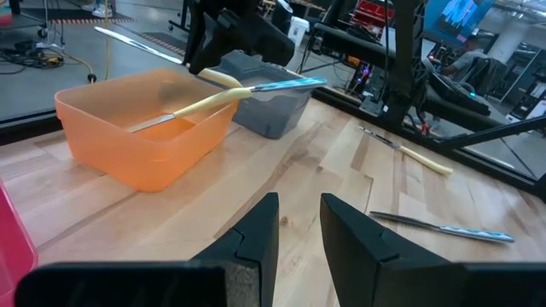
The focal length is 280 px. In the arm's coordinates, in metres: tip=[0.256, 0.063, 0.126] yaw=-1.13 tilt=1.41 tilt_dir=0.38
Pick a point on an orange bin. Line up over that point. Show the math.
Orange bin: at (147, 157)
Going straight down, the gripper lands: below the image
Error right in the image: about -0.105 m
Error up in the image: about 0.133 m
Image right, in the arm's axes = (cos(yaw), sin(yaw)) = (cos(-1.13), sin(-1.13)) = (0.427, -0.904)
Image up, in the arm's axes = (-sin(yaw), cos(yaw)) = (0.904, 0.427)
Move = error right * image right + error up * image up = -0.105 * (0.427, -0.904) + 0.133 * (0.904, 0.427) = (0.075, 0.152) m
Goal = tip + move = (0.256, 0.063) + (0.075, 0.152) = (0.331, 0.215) m
Length of the move = sqrt(0.075^2 + 0.152^2) = 0.169 m
Lined up before moving (within 0.02 m)? 0.169 >= 0.02, so no
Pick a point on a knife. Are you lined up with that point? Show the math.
Knife: at (480, 234)
Going straight down, the gripper lands: below the image
Error right in the image: about 0.340 m
Error up in the image: about 0.201 m
Image right, in the arm's axes = (cos(yaw), sin(yaw)) = (cos(-1.13), sin(-1.13)) = (0.427, -0.904)
Image up, in the arm's axes = (-sin(yaw), cos(yaw)) = (0.904, 0.427)
Move = error right * image right + error up * image up = 0.340 * (0.427, -0.904) + 0.201 * (0.904, 0.427) = (0.327, -0.222) m
Goal = tip + move = (0.256, 0.063) + (0.327, -0.222) = (0.583, -0.159) m
Length of the move = sqrt(0.327^2 + (-0.222)^2) = 0.395 m
Lined up (within 0.02 m)? 0.395 >= 0.02, so no
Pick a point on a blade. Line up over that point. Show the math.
Blade: at (145, 124)
Going straight down, the gripper lands: below the image
Error right in the image: about -0.147 m
Error up in the image: about 0.240 m
Image right, in the arm's axes = (cos(yaw), sin(yaw)) = (cos(-1.13), sin(-1.13)) = (0.427, -0.904)
Image up, in the arm's axes = (-sin(yaw), cos(yaw)) = (0.904, 0.427)
Move = error right * image right + error up * image up = -0.147 * (0.427, -0.904) + 0.240 * (0.904, 0.427) = (0.154, 0.235) m
Goal = tip + move = (0.256, 0.063) + (0.154, 0.235) = (0.410, 0.298) m
Length of the move = sqrt(0.154^2 + 0.235^2) = 0.281 m
Lined up before moving (within 0.02 m)? 0.281 >= 0.02, so no
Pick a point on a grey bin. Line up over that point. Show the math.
Grey bin: at (270, 112)
Going straight down, the gripper lands: below the image
Error right in the image: about 0.009 m
Error up in the image: about 0.335 m
Image right, in the arm's axes = (cos(yaw), sin(yaw)) = (cos(-1.13), sin(-1.13)) = (0.427, -0.904)
Image up, in the arm's axes = (-sin(yaw), cos(yaw)) = (0.904, 0.427)
Move = error right * image right + error up * image up = 0.009 * (0.427, -0.904) + 0.335 * (0.904, 0.427) = (0.307, 0.135) m
Goal = tip + move = (0.256, 0.063) + (0.307, 0.135) = (0.563, 0.198) m
Length of the move = sqrt(0.307^2 + 0.135^2) = 0.335 m
Lined up before moving (within 0.02 m)? 0.335 >= 0.02, so no
